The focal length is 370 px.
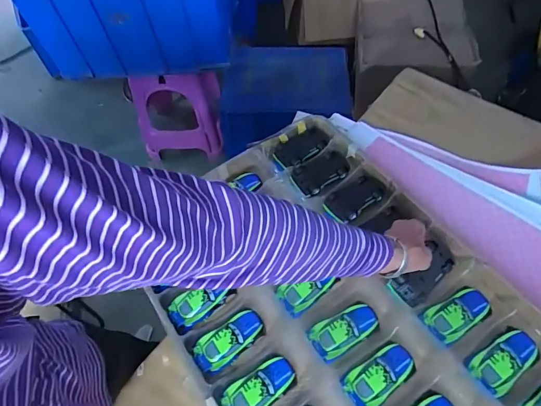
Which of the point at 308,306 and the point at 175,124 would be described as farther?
the point at 175,124

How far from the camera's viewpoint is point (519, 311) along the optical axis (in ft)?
1.81

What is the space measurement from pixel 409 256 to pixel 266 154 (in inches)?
14.11

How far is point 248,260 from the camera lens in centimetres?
37.3

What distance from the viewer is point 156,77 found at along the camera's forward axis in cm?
130.3

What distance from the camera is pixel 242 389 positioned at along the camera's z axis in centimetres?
52.0

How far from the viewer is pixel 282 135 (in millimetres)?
758

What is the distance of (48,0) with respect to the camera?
3.437ft

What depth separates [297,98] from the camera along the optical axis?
4.968 feet

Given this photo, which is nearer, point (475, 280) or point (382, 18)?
point (475, 280)

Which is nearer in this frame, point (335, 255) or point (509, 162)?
point (335, 255)

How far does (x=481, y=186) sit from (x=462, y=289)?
232 millimetres

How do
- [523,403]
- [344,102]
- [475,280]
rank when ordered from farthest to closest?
[344,102]
[475,280]
[523,403]

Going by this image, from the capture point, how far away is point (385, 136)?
78.4 centimetres

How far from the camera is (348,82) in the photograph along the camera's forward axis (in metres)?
1.48

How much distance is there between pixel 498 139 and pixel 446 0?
803mm

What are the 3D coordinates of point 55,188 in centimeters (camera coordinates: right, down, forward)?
(-11.0, -0.7, 19.3)

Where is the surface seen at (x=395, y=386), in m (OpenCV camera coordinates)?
(0.170, 0.251, 0.513)

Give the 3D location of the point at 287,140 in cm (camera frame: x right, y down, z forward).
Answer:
(3.4, -12.7, 76.4)

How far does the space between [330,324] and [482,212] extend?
1.192 feet

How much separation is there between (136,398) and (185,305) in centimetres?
14.5

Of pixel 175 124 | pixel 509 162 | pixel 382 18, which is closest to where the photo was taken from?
pixel 509 162

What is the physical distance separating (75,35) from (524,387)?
4.496ft
